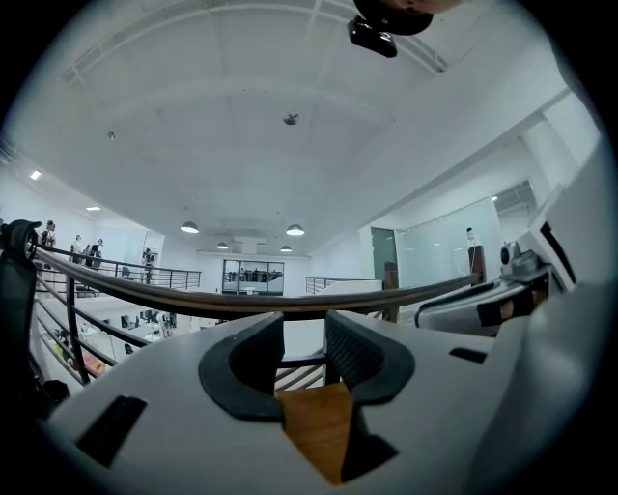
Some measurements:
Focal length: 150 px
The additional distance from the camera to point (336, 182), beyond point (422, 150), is 2.06 m.
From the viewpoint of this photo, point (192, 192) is 3.34 m away.
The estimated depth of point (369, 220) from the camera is 2.86 m.
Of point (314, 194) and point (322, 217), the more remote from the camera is point (322, 217).
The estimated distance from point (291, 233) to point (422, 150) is 3.39 m.
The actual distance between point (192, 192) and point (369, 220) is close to 4.62 m.
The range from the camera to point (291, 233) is 4.01 m.
